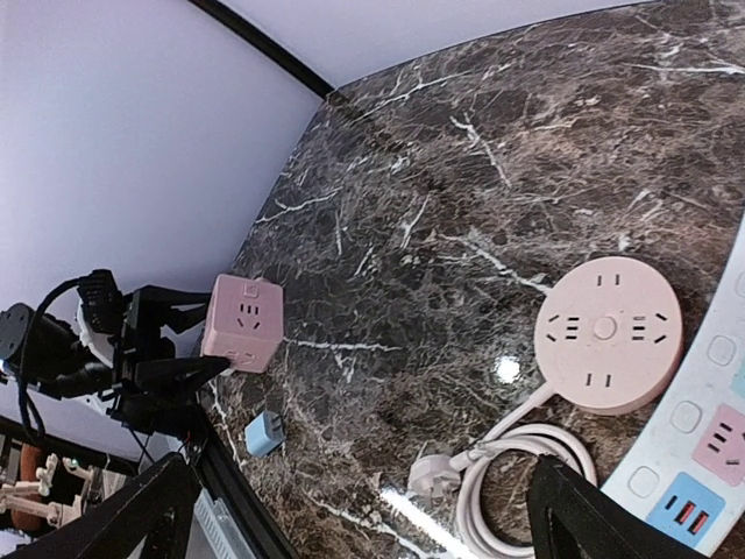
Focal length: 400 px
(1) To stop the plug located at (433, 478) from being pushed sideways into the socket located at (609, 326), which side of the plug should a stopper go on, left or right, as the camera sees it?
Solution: Right
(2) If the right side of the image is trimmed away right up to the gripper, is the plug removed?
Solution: Yes
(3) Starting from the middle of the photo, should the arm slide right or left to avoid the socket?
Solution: Left
